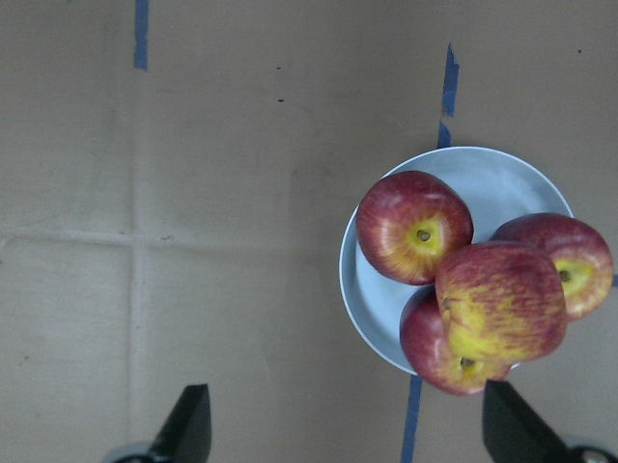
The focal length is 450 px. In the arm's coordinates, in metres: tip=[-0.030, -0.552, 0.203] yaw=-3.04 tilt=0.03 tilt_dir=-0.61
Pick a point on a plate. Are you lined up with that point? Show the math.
Plate: at (500, 188)
Going straight down, the gripper lands at: (331, 284)
Error right in the image ≈ 0.132 m
Error up in the image ≈ 0.074 m
Image right, in the arm's axes = (cos(yaw), sin(yaw)) = (cos(-3.04), sin(-3.04)) = (-0.995, -0.101)
Image up, in the arm's axes = (-sin(yaw), cos(yaw)) = (0.101, -0.995)
Move = error right × image right + error up × image up = 0.132 × (-0.995, -0.101) + 0.074 × (0.101, -0.995) = (-0.124, -0.087) m
Target = tip + move = (-0.030, -0.552) + (-0.124, -0.087) = (-0.154, -0.639) m
Distance to move = √((-0.124)² + (-0.087)²) = 0.151 m
Lined up (within 0.02 m)? 0.151 ≥ 0.02, so no
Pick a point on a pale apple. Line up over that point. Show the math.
Pale apple: at (498, 288)
Going straight down, the gripper lands at: (331, 284)
Error right in the image ≈ 0.087 m
Error up in the image ≈ 0.019 m
Image right, in the arm's axes = (cos(yaw), sin(yaw)) = (cos(-3.04), sin(-3.04)) = (-0.995, -0.101)
Image up, in the arm's axes = (-sin(yaw), cos(yaw)) = (0.101, -0.995)
Move = error right × image right + error up × image up = 0.087 × (-0.995, -0.101) + 0.019 × (0.101, -0.995) = (-0.085, -0.028) m
Target = tip + move = (-0.030, -0.552) + (-0.085, -0.028) = (-0.115, -0.580) m
Distance to move = √((-0.085)² + (-0.028)²) = 0.089 m
Lined up before the move (within 0.02 m)? 0.089 ≥ 0.02, so no
